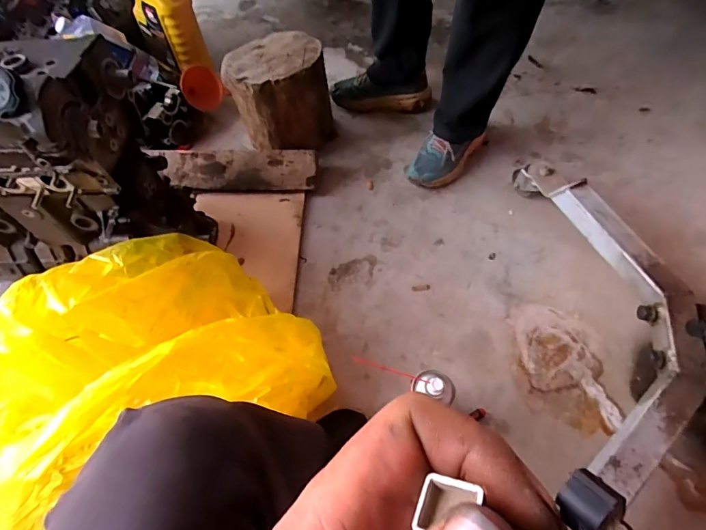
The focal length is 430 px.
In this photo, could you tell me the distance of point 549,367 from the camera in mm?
784

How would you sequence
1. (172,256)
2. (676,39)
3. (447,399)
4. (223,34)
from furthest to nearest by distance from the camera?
(223,34) → (676,39) → (172,256) → (447,399)

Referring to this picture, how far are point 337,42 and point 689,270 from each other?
1.17m

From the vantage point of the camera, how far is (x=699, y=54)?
1.26 meters

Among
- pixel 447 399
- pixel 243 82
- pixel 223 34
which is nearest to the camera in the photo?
pixel 447 399

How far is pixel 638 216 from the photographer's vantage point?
972 millimetres

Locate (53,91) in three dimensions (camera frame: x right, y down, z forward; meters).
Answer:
(-0.379, -0.219, 0.545)

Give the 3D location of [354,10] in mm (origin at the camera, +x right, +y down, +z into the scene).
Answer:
(6, -868, 1468)

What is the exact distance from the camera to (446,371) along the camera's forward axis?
78.3 cm

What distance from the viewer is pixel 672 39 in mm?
1309

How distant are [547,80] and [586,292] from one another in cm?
67.9

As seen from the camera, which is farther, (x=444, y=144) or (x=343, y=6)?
(x=343, y=6)

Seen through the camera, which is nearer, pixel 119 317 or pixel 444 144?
pixel 119 317

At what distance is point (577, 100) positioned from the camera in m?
1.17

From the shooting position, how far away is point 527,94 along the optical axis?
1.19 meters

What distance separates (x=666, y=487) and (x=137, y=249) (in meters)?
0.91

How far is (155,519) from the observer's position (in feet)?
0.72

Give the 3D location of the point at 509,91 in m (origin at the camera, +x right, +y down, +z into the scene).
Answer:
(0.437, -0.484, 1.199)

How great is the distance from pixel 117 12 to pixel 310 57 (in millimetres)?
1020

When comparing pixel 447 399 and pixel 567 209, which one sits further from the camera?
pixel 567 209

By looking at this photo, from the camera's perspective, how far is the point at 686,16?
1351 mm

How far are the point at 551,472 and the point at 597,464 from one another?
12.6cm

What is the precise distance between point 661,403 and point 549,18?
4.227 feet
